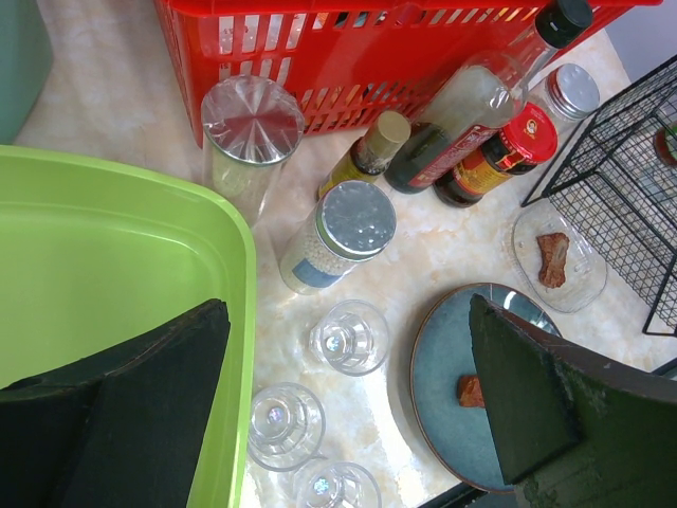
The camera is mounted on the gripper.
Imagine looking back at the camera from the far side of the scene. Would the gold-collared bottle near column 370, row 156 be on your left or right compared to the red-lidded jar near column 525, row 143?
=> right
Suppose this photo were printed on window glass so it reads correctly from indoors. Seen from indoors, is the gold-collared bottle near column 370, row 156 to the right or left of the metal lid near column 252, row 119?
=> right
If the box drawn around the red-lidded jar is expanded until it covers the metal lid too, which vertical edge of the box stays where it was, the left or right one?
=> right
